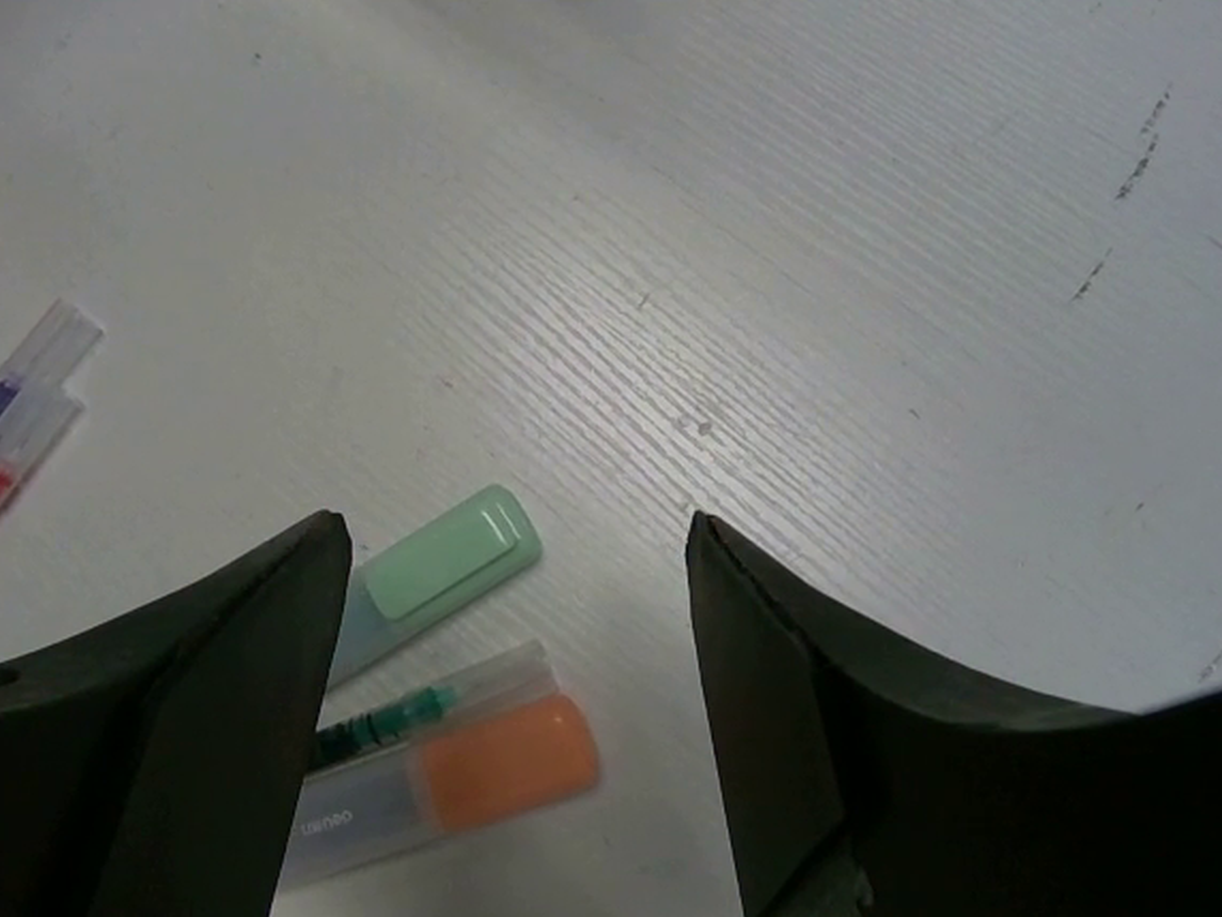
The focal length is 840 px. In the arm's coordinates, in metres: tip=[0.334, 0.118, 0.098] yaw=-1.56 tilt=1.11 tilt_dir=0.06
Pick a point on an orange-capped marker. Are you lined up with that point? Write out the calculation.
Orange-capped marker: at (488, 762)
Spot straight below the gripper: (558, 568)
Offset right in the image ~ -0.017 m
Offset up in the image ~ -0.050 m
Image right, in the arm's axes = (cos(yaw), sin(yaw)) = (cos(-1.56), sin(-1.56)) = (0.011, -1.000)
Image up, in the arm's axes = (-sin(yaw), cos(yaw)) = (1.000, 0.011)
Move = offset right * image right + offset up * image up = -0.017 * (0.011, -1.000) + (-0.050) * (1.000, 0.011) = (-0.050, 0.016) m
New position = tip + move = (0.334, 0.118) + (-0.050, 0.016) = (0.284, 0.134) m
Distance to move = sqrt((-0.050)**2 + 0.016**2) = 0.052 m
Lined up (within 0.02 m)? 0.052 >= 0.02, so no
